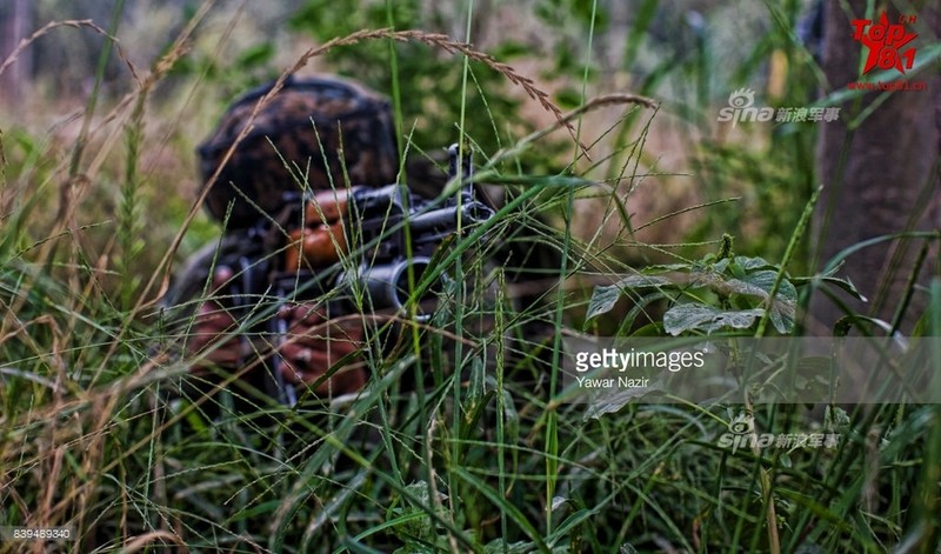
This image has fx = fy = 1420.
[request] bigger one? the camouflage helmet vs the broad green leaf at [707, 318]
Use a full sentence.
[reply] Of the camouflage helmet and the broad green leaf at [707, 318], the bigger one in real life is the camouflage helmet.
[request] Distance of the camouflage helmet from the lens? Use a full sentence.
[reply] The image puts the camouflage helmet at a depth of 7.4 ft.
